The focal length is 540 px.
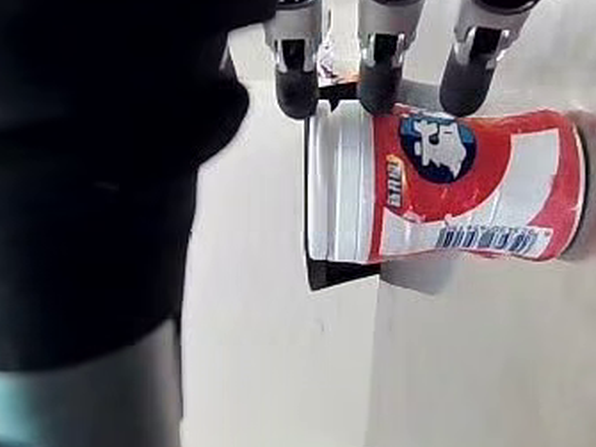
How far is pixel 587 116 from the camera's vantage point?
0.583 ft

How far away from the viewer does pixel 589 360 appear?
0.180 m

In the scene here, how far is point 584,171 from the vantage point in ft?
0.568

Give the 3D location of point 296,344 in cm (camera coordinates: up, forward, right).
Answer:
(-21.9, 97.5, -0.3)

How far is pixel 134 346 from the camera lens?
6.4 centimetres

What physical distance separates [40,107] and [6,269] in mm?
17

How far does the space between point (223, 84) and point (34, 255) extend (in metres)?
0.027

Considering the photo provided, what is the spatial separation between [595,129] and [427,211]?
2.31 inches

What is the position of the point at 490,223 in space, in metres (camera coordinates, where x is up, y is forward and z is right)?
(0.000, 0.178, 0.063)

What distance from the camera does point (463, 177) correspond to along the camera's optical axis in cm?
17.5

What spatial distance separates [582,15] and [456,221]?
8.0 centimetres

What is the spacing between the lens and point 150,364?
6.7cm

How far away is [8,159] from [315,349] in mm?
948

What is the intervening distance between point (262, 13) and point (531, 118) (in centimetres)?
15.2

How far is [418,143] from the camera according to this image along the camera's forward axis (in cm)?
17.7

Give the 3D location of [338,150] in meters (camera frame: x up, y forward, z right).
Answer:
(0.024, 0.177, 0.013)

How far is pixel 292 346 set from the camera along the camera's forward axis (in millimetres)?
974

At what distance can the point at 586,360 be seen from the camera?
0.599ft
